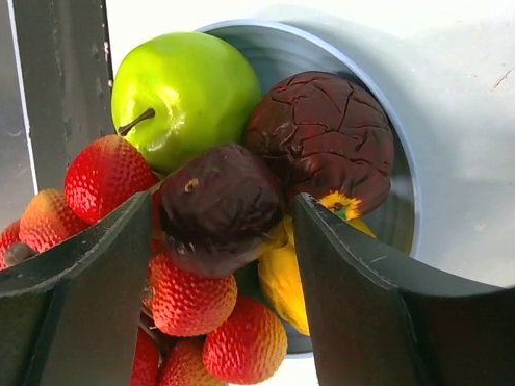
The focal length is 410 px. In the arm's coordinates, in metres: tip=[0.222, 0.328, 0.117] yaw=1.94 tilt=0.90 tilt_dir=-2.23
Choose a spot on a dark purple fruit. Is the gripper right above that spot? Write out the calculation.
Dark purple fruit: at (220, 214)
Where the gripper would land: (223, 200)
Offset right in the picture ≈ 0.002 m
Offset up in the picture ≈ -0.004 m
Picture right, in the arm's axes = (cos(yaw), sin(yaw)) = (cos(1.94), sin(1.94)) = (-0.361, 0.933)
Picture up, in the arm's axes = (-sin(yaw), cos(yaw)) = (-0.933, -0.361)
Move = offset right × picture right + offset up × picture up = 0.002 × (-0.361, 0.933) + (-0.004) × (-0.933, -0.361) = (0.003, 0.003) m
Target = tip + move = (0.222, 0.328) + (0.003, 0.003) = (0.225, 0.331) m
Distance to move = √(0.003² + 0.003²) = 0.004 m
Lined up (within 0.02 m)? 0.004 < 0.02, so yes
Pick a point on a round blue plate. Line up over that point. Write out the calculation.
Round blue plate: at (306, 58)
Where the gripper would land: (223, 200)
Offset right in the picture ≈ -0.004 m
Offset up in the picture ≈ 0.057 m
Picture right, in the arm's axes = (cos(yaw), sin(yaw)) = (cos(1.94), sin(1.94)) = (-0.361, 0.933)
Picture up, in the arm's axes = (-sin(yaw), cos(yaw)) = (-0.933, -0.361)
Move = offset right × picture right + offset up × picture up = -0.004 × (-0.361, 0.933) + 0.057 × (-0.933, -0.361) = (-0.052, -0.024) m
Target = tip + move = (0.222, 0.328) + (-0.052, -0.024) = (0.170, 0.304) m
Distance to move = √((-0.052)² + (-0.024)²) = 0.057 m
Lined up before the move (within 0.02 m)? 0.057 ≥ 0.02, so no
